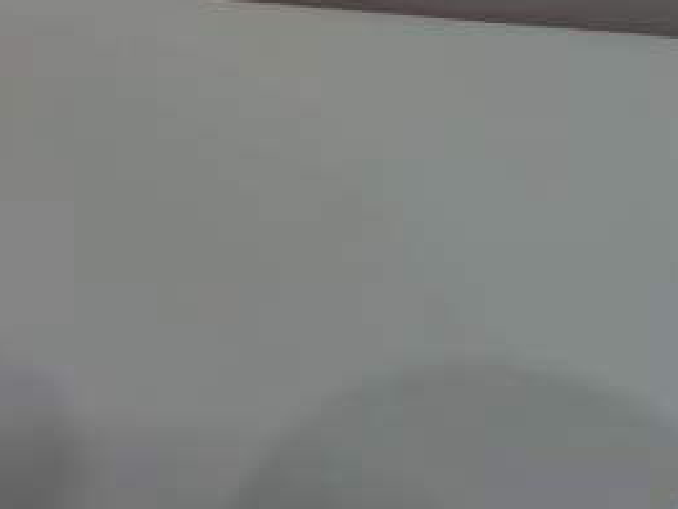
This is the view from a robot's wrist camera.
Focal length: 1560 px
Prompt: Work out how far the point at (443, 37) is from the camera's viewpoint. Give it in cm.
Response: 38.8 centimeters

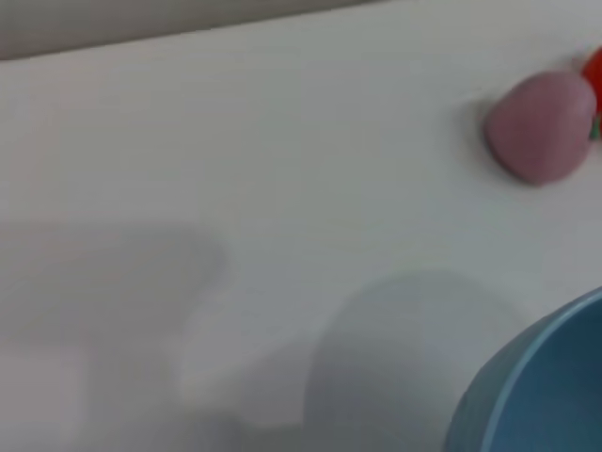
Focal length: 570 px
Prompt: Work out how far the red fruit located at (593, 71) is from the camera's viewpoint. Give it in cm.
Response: 39.2 centimeters

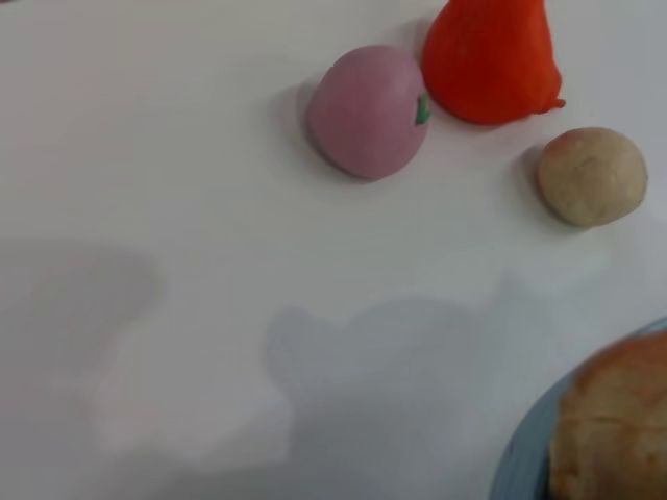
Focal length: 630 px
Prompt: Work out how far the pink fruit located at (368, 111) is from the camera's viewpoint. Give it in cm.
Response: 30.4 centimeters

